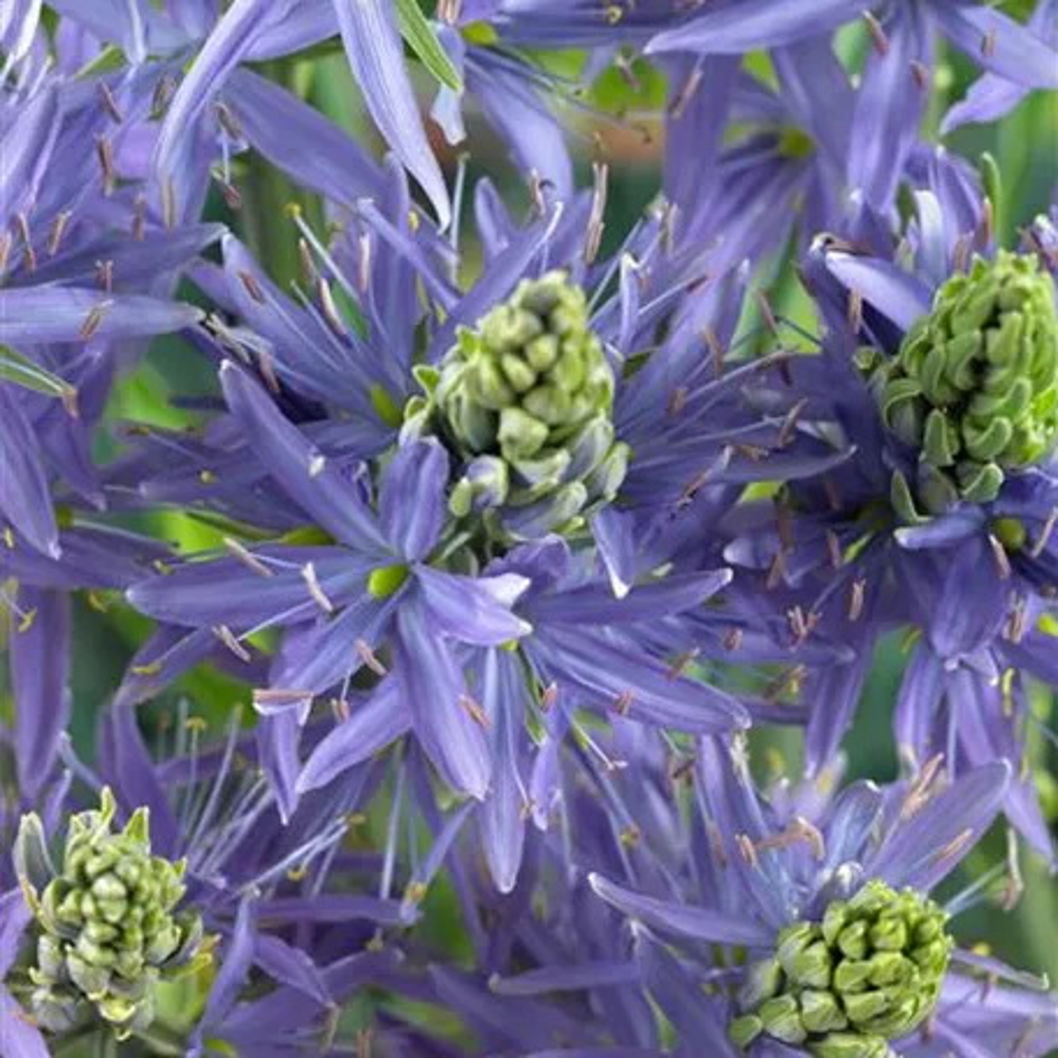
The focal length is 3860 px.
**Judging from the image, how far is the narrow pointed petal at 40,683 from the camassia flower at 465,481? I need it in centimeters. No need to be exact. Format: JSON**
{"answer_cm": 10}

**Hey, how wide's the camassia flower at 465,481? I need it in centimeters. No need to be exact. Format: JSON**
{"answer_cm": 9}

**How far off is the camassia flower at 465,481 from whoever took this picture? I need it in centimeters. No need to be exact. Format: JSON**
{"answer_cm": 52}

